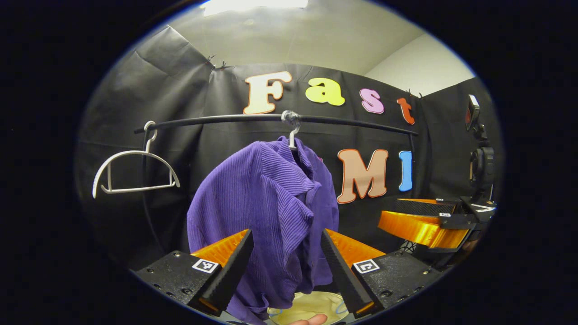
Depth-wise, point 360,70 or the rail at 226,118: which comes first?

the rail at 226,118

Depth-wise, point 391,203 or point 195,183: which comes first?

point 195,183

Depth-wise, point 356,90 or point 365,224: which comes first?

point 365,224

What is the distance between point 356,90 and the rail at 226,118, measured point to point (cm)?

82.9 centimeters

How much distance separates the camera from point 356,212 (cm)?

62.7 centimeters

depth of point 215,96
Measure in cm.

65.3 centimeters

